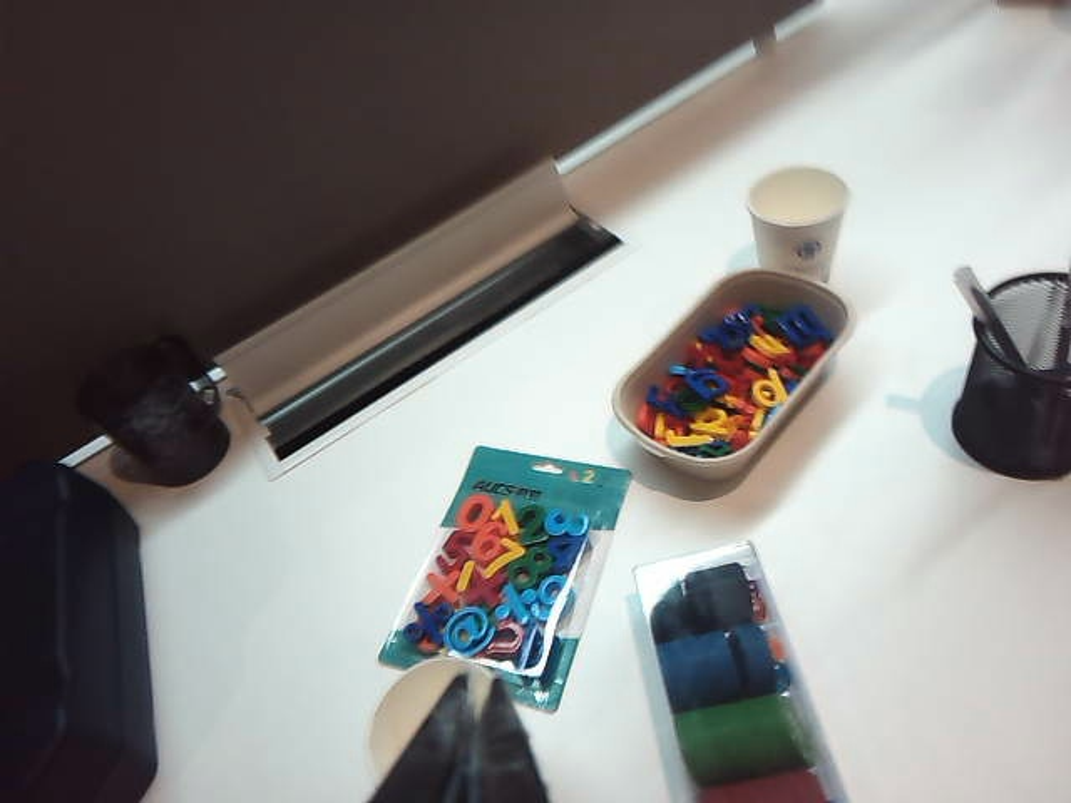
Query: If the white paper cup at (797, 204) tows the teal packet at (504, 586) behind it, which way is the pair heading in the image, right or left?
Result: right
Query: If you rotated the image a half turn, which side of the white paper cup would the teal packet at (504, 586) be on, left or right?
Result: right
